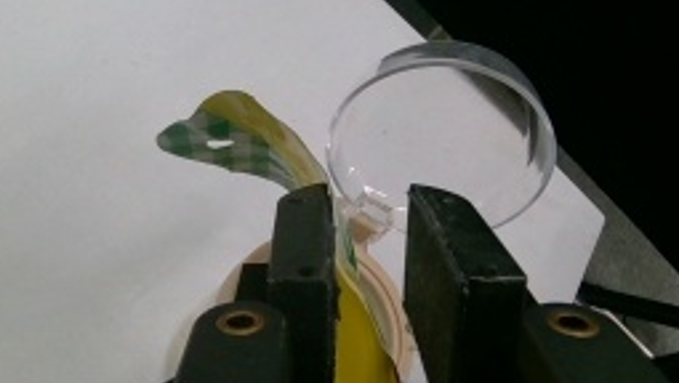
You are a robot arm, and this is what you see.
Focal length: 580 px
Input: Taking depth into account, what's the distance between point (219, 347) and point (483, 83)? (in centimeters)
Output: 15.0 centimeters.
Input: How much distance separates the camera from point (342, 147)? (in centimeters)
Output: 21.6 centimeters.
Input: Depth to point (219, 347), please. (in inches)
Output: 2.7 inches.
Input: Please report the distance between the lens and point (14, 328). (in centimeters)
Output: 24.5 centimeters.
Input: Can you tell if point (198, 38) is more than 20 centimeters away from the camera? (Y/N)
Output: Y.
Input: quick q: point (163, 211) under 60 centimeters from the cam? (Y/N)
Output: Y.
